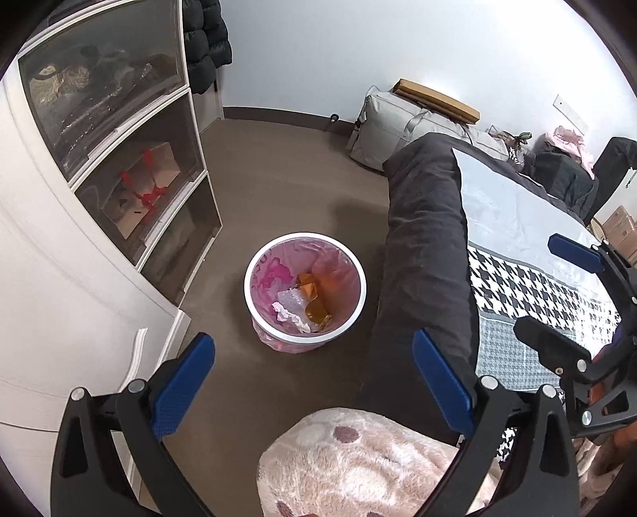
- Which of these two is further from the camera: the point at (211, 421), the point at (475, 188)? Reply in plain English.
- The point at (211, 421) is further away.
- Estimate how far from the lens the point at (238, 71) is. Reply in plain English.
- The depth is 40.5 in.
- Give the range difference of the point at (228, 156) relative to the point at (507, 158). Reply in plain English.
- Something like 14.4 in.
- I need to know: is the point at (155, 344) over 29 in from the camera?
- no
